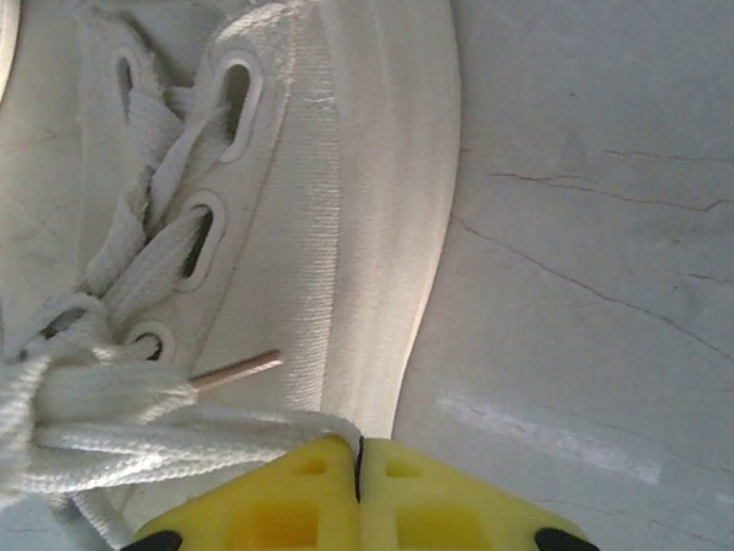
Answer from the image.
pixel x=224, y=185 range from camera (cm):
13
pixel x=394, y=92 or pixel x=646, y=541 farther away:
pixel x=646, y=541
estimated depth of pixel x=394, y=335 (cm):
16
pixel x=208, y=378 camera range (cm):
13
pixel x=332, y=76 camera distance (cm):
12
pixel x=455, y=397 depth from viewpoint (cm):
17
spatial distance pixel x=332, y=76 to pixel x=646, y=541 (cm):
14
